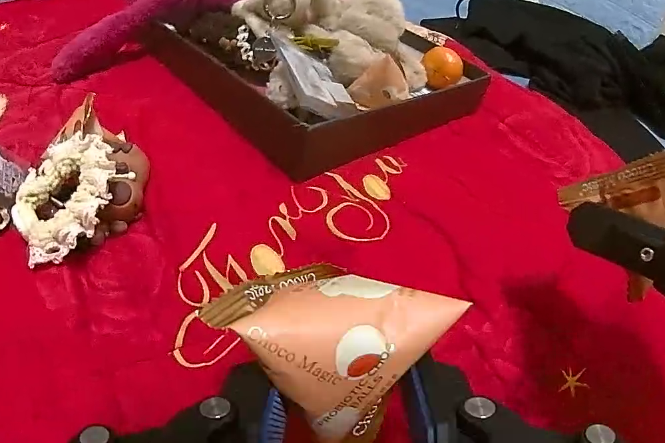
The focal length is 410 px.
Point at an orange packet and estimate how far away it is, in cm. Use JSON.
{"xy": [333, 337], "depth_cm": 8.4}
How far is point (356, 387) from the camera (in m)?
0.085
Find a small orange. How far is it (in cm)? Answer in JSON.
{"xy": [444, 67], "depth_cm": 33.0}
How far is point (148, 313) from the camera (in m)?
0.158
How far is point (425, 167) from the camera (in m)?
0.267
